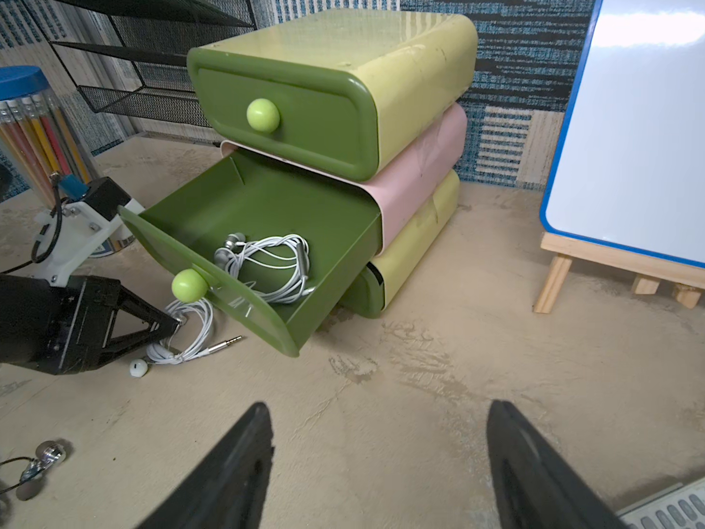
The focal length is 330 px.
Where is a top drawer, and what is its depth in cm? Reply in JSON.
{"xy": [324, 89], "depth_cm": 22.0}
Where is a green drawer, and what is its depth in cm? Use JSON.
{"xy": [256, 196], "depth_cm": 37.4}
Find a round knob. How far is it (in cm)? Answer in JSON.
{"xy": [262, 114], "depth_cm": 24.9}
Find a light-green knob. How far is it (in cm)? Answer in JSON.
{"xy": [189, 284], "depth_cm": 23.8}
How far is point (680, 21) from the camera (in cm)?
24.4
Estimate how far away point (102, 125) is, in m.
0.726
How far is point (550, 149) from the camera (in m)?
0.516
